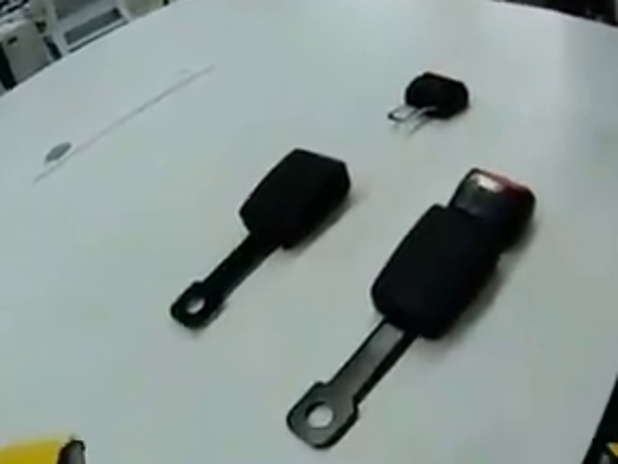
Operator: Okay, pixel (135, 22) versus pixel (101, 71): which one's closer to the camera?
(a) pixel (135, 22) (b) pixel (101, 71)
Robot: b
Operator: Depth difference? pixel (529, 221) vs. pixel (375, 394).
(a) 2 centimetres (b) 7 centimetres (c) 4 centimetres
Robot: b
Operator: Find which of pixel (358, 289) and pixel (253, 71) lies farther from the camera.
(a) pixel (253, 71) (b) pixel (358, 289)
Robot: a
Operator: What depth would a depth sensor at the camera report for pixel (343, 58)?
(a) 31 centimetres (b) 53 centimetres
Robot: b
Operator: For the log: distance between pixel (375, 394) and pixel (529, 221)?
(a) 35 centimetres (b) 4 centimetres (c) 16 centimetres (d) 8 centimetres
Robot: c
